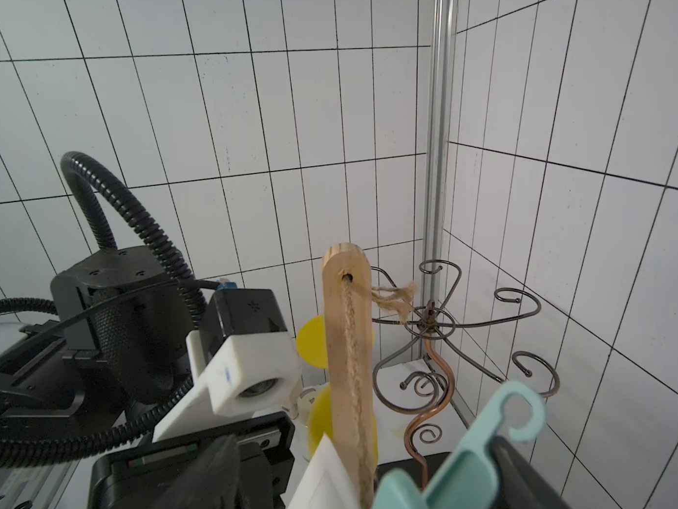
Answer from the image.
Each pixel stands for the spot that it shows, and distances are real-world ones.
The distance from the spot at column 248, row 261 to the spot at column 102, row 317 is 18 in.
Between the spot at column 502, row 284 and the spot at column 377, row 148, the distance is 13 in.
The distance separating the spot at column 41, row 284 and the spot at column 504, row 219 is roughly 30 in.
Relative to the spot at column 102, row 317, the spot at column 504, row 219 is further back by 11 in.
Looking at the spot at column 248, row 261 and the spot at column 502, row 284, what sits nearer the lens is the spot at column 502, row 284.
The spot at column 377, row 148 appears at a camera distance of 25 in.
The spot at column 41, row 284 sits 23 in from the camera.
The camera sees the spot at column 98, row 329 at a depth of 8 in.
